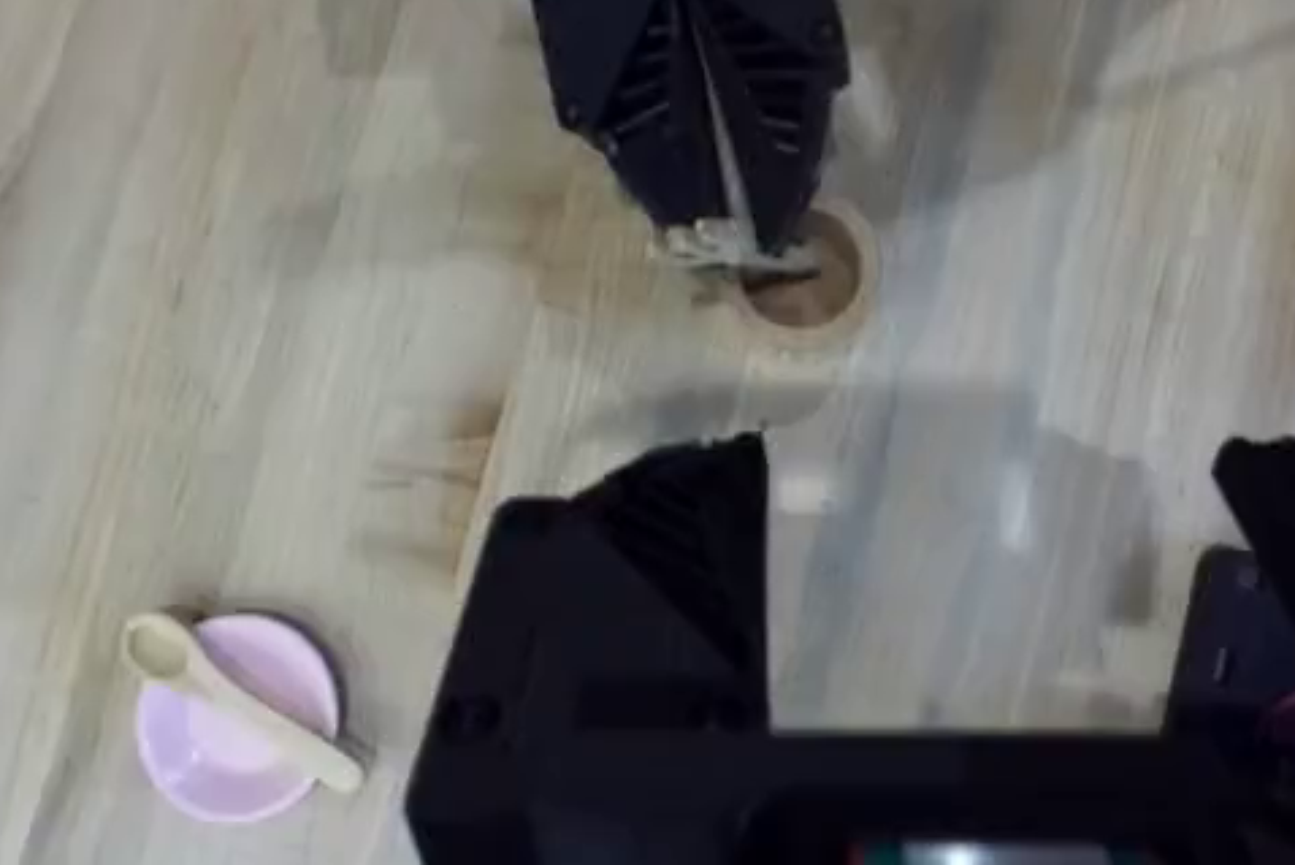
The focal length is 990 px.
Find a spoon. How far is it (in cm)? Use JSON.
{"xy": [161, 646], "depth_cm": 38.0}
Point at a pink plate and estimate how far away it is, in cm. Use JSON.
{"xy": [220, 771], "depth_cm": 38.5}
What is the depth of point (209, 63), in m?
0.42
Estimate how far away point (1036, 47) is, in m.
0.41
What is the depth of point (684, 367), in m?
0.40
